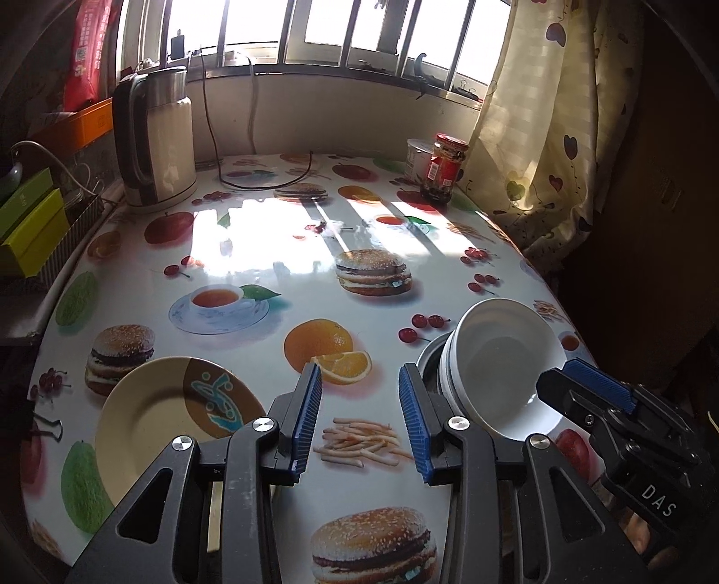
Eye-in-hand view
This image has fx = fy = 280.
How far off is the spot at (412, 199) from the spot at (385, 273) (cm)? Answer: about 24.2 cm
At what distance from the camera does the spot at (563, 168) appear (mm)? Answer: about 518 mm
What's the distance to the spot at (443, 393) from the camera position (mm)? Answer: about 173 mm
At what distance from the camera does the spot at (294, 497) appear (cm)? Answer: about 16.2 cm
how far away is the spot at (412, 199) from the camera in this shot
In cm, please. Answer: about 50.1 cm
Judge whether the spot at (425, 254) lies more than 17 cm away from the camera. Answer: yes
